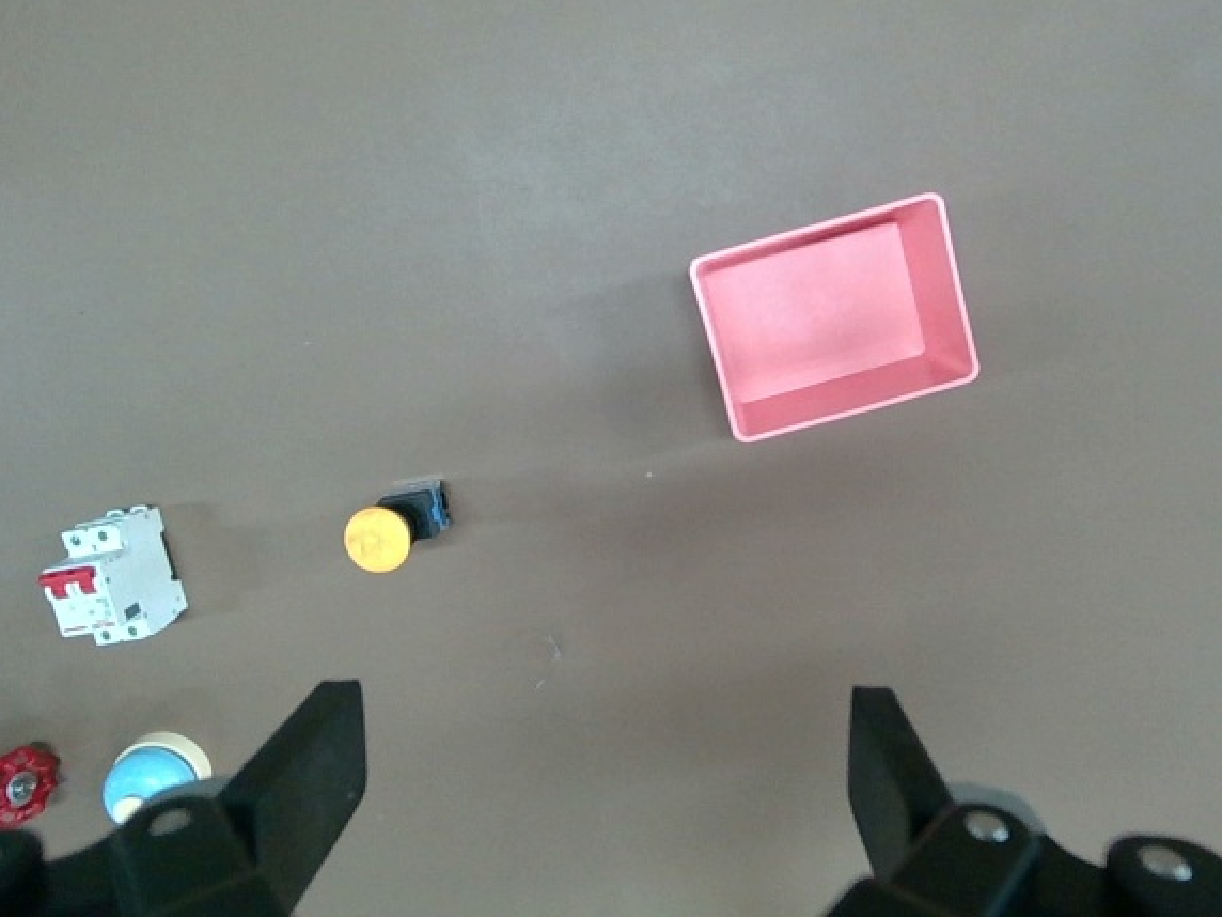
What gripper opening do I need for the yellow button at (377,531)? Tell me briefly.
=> Somewhere near 39 mm.
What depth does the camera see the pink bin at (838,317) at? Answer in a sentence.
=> The depth is 531 mm.
